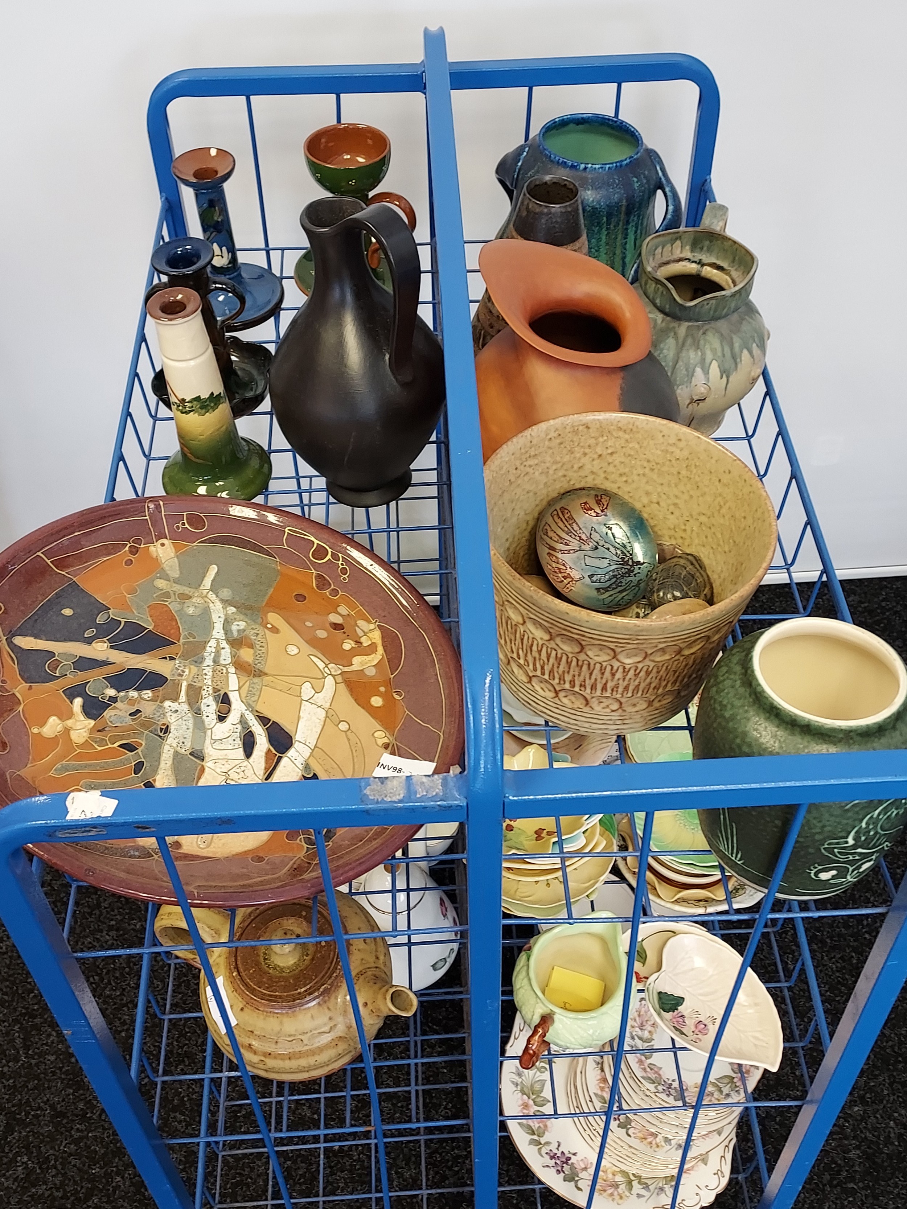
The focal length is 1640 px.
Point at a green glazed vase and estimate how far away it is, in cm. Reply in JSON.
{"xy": [703, 316], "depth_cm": 132.9}
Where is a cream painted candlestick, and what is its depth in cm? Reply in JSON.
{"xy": [202, 407], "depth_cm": 135.4}
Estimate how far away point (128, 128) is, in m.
1.61
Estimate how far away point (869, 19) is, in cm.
158.3
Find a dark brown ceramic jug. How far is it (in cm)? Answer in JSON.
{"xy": [358, 357], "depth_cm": 127.9}
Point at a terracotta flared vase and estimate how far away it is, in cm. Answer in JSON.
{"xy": [562, 344], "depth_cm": 133.0}
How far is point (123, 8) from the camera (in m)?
1.51
